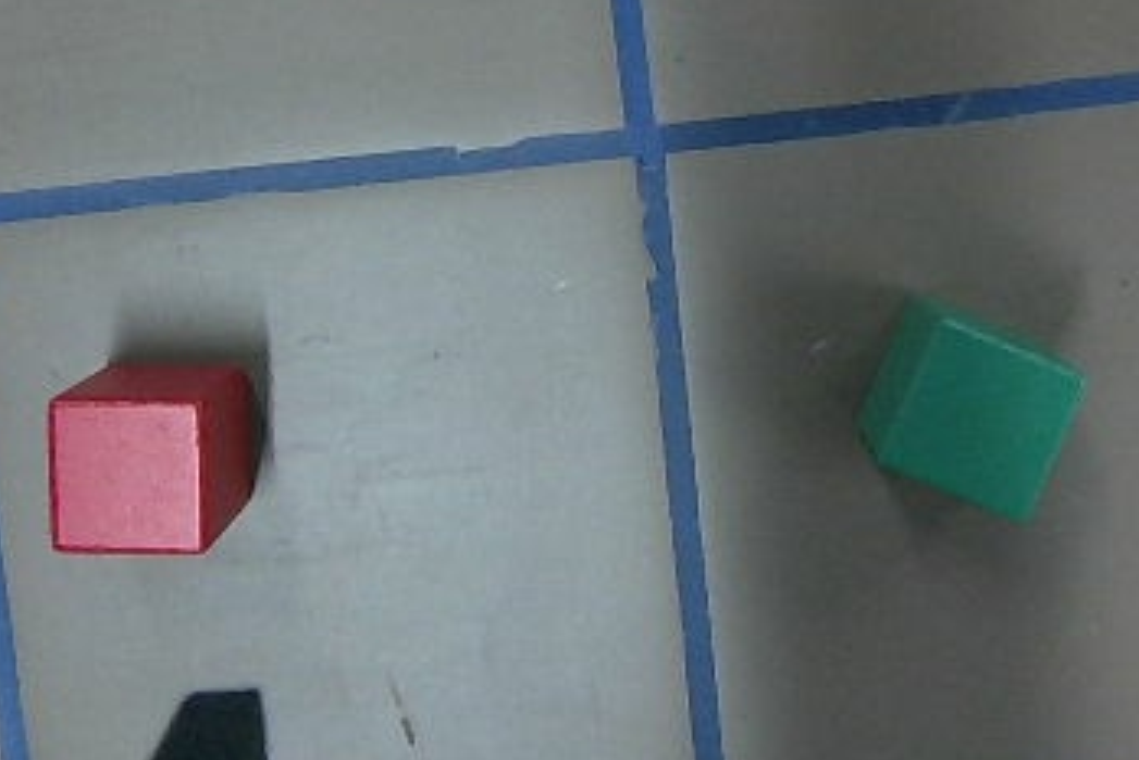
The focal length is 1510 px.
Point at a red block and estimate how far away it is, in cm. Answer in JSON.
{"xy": [151, 445], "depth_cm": 46.3}
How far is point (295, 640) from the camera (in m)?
0.520
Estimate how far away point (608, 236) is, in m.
0.505
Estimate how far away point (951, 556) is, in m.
0.510
